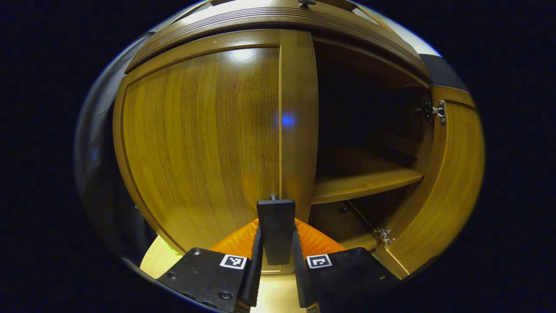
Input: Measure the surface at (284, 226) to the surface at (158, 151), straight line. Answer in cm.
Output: 18.9 cm
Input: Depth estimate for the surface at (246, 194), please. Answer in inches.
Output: 6.6 in
